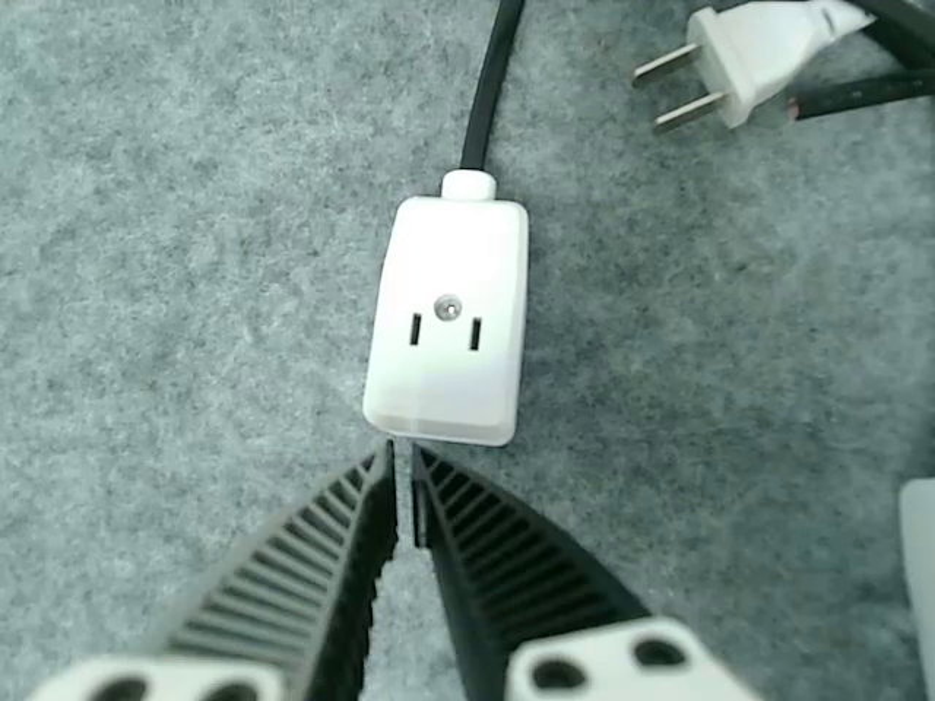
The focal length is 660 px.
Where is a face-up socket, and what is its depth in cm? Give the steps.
Position in the image: (446, 341)
Opposite edges: (378, 297), (525, 313)
Apparent size = sqrt((525 - 378)**2 + (313 - 297)**2) = 148 px
Real size ~ 3.0 cm
Distance from the camera = focal length * real size / apparent size = 660 * 3.0 / 148 = 13.4 cm
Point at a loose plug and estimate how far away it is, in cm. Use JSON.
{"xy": [731, 66], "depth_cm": 13.5}
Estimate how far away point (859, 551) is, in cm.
13.7
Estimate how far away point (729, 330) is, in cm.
14.4
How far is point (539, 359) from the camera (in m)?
0.148
